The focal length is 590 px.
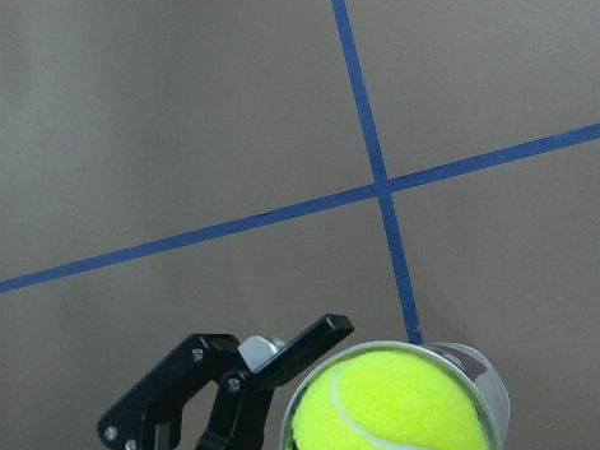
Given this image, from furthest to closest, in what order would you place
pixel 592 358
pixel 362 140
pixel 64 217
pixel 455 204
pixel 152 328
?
pixel 64 217, pixel 152 328, pixel 362 140, pixel 455 204, pixel 592 358

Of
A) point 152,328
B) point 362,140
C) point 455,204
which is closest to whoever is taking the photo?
point 455,204

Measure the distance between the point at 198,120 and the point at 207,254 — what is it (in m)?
0.11

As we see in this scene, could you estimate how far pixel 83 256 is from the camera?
513 mm

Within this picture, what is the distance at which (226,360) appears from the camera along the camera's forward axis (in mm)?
253

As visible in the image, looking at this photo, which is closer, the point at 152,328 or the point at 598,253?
the point at 598,253

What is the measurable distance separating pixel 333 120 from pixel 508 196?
0.465 feet

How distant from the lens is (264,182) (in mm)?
462

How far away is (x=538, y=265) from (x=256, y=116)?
240mm

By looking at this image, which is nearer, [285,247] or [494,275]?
[494,275]

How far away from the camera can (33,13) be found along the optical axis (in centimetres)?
56.2

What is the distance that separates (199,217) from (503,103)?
249 millimetres

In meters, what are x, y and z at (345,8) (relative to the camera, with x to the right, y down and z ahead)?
(0.036, -0.169, 0.453)

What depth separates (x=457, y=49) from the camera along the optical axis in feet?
1.38

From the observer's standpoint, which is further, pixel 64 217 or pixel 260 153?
pixel 64 217

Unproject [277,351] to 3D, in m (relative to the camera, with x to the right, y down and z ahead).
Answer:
(-0.009, 0.052, 0.246)

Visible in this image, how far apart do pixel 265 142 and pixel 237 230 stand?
73 millimetres

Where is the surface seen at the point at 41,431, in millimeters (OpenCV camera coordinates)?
(-218, 174, 509)

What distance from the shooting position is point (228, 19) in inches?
19.24

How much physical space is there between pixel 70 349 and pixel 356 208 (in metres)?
0.27

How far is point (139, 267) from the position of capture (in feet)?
1.62

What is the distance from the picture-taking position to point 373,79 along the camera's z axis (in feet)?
1.44

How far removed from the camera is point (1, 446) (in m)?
0.52
